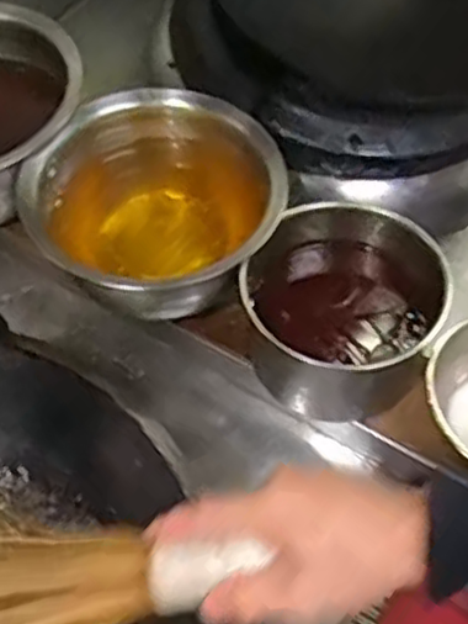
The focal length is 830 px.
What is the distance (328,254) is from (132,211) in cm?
22.8

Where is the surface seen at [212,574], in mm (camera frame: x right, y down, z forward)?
(-13, 160, 521)

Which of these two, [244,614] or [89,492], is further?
[89,492]

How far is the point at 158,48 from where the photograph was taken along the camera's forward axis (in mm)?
1112

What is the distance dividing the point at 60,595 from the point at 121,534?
0.053 meters

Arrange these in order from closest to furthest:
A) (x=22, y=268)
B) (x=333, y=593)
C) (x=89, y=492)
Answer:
(x=333, y=593) → (x=89, y=492) → (x=22, y=268)

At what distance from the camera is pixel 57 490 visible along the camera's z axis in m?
0.782

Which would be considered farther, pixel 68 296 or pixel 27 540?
pixel 68 296

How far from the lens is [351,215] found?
2.793ft

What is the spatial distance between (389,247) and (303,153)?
0.582ft

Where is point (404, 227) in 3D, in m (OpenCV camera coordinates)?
(0.171, -0.084, 0.826)

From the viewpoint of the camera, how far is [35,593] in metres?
0.566

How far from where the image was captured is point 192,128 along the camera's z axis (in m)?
0.882

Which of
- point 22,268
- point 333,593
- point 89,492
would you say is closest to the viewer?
point 333,593

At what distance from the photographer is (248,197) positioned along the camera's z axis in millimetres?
914

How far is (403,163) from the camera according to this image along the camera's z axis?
0.964 m

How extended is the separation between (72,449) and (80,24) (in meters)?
0.693

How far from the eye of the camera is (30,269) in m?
0.988

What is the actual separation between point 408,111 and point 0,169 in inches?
18.62

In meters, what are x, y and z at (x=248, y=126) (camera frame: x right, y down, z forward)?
(0.015, -0.196, 0.875)

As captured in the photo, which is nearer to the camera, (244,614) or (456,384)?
(244,614)

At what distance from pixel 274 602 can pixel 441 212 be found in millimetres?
646

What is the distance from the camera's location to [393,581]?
1.607ft
